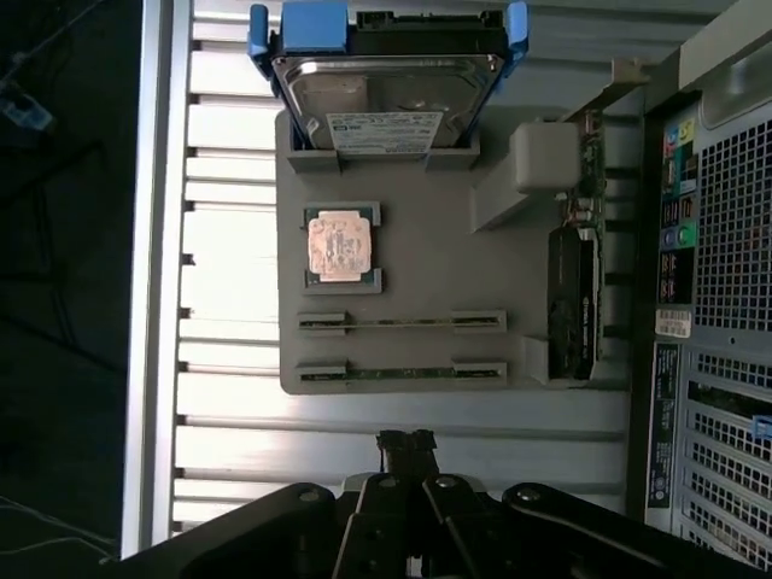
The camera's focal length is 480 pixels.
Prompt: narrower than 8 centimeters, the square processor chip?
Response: yes

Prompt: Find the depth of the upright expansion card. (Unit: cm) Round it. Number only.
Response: 28

